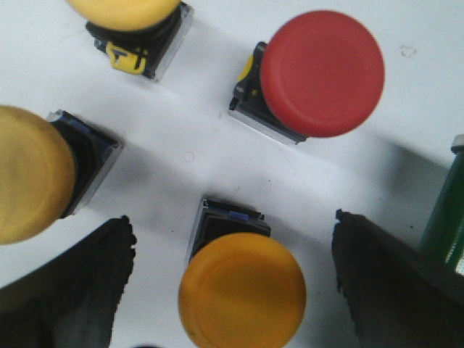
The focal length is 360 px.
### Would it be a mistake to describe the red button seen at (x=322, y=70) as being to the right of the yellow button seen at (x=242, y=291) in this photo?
no

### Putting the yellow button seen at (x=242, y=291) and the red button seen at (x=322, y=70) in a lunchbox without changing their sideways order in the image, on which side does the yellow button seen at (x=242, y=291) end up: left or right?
left

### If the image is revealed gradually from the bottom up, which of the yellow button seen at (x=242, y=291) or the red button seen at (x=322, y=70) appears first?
the yellow button

